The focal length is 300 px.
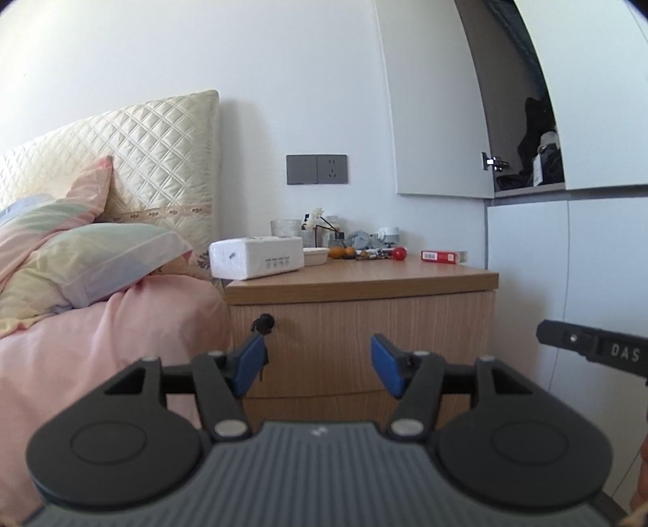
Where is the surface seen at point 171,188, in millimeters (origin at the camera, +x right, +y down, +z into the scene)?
(-368, -197, 649)

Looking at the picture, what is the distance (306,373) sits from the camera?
41.2cm

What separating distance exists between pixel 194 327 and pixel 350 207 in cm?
56.5

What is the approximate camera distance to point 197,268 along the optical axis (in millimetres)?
684

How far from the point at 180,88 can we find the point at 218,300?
0.687 meters

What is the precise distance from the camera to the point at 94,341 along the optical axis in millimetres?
230

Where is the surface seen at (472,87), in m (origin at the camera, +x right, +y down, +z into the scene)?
(0.529, -0.636, 0.809)

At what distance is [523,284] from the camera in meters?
0.729

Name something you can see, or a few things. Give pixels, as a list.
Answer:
- closed light-wood top drawer [363,344]

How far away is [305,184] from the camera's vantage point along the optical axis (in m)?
0.827

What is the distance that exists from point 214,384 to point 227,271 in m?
0.380

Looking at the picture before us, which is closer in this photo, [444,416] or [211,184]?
[444,416]

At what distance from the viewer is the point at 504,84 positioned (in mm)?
812

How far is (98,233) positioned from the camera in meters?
0.375

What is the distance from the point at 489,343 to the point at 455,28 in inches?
43.78

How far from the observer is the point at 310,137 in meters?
0.813

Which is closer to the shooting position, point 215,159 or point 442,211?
point 215,159

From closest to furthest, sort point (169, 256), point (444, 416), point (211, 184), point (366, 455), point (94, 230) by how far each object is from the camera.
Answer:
point (366, 455), point (94, 230), point (444, 416), point (169, 256), point (211, 184)
